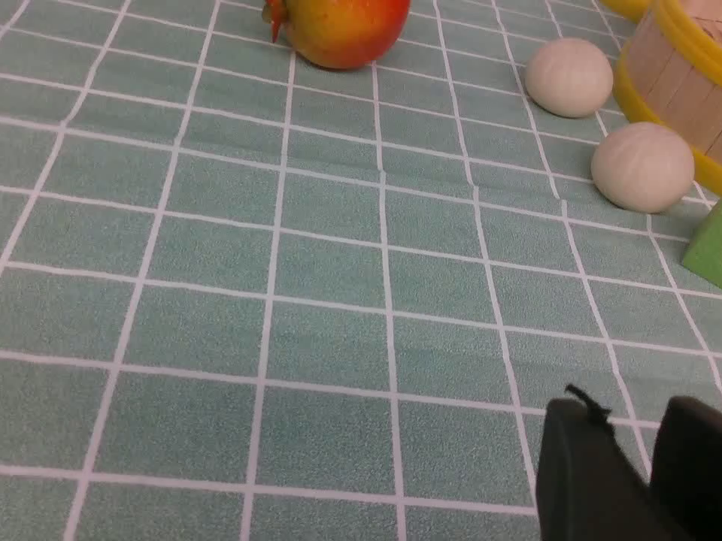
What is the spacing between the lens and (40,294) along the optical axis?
0.777 feet

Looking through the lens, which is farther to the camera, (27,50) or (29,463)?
(27,50)

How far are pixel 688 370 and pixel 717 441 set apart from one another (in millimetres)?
207

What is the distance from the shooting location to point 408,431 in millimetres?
234

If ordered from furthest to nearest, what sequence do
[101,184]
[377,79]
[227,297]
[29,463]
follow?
1. [377,79]
2. [101,184]
3. [227,297]
4. [29,463]

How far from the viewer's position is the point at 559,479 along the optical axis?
101mm

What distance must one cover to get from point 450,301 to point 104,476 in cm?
14.8

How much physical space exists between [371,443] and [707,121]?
0.29 meters

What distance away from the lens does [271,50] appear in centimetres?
38.7

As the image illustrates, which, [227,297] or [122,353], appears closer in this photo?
[122,353]

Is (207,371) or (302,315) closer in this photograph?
(207,371)

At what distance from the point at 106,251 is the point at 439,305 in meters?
0.13

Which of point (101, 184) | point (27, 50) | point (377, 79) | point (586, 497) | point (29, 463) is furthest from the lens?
point (377, 79)

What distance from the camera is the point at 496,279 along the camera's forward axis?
11.80 inches

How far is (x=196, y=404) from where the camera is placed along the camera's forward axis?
0.730 feet

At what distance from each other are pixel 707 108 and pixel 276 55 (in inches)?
9.61

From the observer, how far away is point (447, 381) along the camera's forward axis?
0.832ft

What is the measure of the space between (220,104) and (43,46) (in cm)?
9.0

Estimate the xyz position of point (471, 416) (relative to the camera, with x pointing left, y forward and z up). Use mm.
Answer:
(-40, 245, -53)

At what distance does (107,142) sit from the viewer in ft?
0.98

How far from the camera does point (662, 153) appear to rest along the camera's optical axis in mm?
348

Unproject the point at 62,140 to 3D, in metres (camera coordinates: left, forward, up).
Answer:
(0.128, 0.293, 0.056)

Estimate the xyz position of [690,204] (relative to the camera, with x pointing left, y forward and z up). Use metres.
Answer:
(-0.183, 0.380, 0.037)
